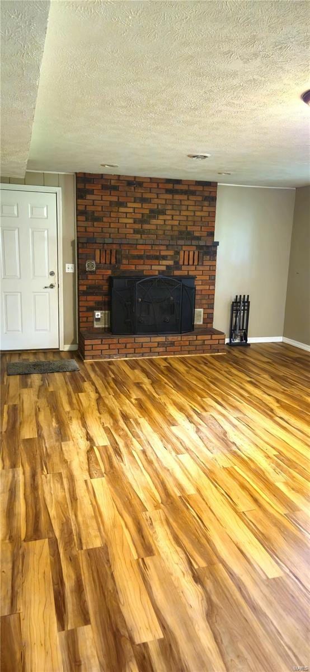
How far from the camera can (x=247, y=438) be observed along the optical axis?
3.10m

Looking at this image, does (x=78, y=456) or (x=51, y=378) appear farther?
(x=51, y=378)

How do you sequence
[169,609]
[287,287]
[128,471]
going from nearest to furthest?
[169,609] → [128,471] → [287,287]

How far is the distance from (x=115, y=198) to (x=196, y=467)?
3.82 meters

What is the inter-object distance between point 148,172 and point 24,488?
12.9 feet

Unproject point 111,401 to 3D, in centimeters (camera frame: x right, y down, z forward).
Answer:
(-40, 59, 378)

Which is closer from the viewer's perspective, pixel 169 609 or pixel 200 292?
pixel 169 609

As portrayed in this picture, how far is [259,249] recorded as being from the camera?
6262 millimetres

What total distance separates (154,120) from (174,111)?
0.26 meters

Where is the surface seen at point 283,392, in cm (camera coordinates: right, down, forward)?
(128, 57, 414)

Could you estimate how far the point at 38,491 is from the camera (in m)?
2.35

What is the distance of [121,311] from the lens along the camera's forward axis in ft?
17.7

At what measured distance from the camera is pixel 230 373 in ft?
15.8

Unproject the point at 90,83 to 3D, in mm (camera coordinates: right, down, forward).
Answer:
(-347, -1370, 2250)

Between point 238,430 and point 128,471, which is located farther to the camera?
point 238,430

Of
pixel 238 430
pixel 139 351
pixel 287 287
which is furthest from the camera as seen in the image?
pixel 287 287

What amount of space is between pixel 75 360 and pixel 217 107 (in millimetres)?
3360

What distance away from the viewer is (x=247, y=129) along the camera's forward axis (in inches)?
121

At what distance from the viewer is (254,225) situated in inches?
243

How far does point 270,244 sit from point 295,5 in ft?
16.2

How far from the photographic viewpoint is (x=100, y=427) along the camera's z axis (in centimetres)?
323

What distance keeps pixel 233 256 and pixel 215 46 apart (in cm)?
443

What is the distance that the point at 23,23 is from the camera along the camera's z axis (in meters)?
1.39
